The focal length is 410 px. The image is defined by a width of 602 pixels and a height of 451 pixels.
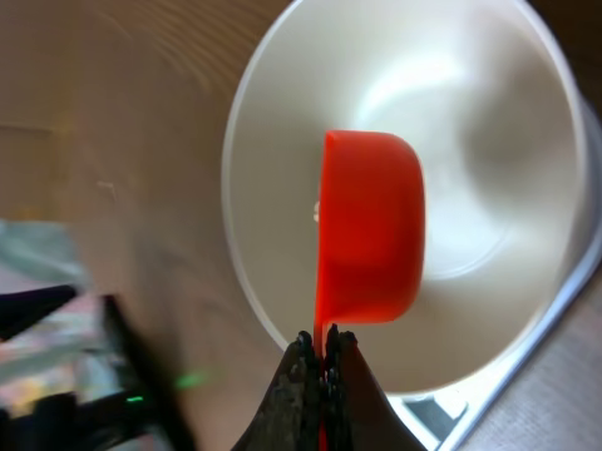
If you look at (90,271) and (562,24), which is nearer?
(562,24)

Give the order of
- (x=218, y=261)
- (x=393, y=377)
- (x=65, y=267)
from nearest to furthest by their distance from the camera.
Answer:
(x=393, y=377) < (x=218, y=261) < (x=65, y=267)

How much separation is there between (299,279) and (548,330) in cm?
13.0

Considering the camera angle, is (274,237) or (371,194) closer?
(371,194)

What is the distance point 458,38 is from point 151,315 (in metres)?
0.520

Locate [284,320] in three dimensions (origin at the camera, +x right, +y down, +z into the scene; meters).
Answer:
(-0.008, 0.047, 0.204)

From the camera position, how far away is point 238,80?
378 mm

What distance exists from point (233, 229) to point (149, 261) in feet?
1.223

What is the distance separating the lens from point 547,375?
0.203 m

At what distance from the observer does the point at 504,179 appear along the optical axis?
0.174 m

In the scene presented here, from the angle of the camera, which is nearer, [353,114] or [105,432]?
[353,114]

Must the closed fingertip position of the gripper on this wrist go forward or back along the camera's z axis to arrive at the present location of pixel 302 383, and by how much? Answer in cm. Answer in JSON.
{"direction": "back", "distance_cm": 1.9}

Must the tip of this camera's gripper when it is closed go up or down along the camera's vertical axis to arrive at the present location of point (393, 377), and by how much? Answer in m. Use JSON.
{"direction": "down", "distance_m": 0.025}

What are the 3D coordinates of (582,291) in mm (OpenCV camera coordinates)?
(134, 31, 190)

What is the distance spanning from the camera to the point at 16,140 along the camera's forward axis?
0.789 m

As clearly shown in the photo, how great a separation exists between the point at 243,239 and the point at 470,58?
14.0 cm

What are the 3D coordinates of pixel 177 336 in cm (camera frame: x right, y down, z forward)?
(-15.3, 13.8, 50.8)

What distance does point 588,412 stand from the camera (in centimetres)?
19.1

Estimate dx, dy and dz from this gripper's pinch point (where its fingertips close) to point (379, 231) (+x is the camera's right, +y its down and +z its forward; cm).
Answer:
(1.7, -3.3, 0.4)

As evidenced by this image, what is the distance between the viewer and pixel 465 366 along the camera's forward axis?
0.443 feet

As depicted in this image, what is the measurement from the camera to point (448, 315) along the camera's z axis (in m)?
0.185

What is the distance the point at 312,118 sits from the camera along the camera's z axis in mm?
227

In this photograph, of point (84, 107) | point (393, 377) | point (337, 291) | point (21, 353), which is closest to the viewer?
point (337, 291)

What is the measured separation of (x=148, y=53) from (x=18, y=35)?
360 mm

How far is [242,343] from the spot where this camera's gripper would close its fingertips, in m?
0.325

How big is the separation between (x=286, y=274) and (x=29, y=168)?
0.827 meters

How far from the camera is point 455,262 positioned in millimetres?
195
